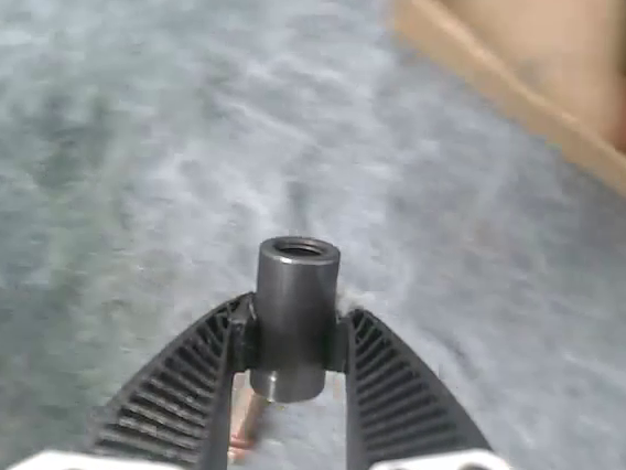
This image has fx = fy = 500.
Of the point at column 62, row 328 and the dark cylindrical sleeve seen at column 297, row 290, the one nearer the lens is the dark cylindrical sleeve seen at column 297, row 290.
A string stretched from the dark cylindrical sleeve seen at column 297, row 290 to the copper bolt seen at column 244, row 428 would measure 11.7 centimeters.
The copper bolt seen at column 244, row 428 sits 20.7 centimeters from the camera.
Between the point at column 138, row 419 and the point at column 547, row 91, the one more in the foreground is the point at column 138, row 419.
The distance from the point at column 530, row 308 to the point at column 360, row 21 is 13.1 centimeters.
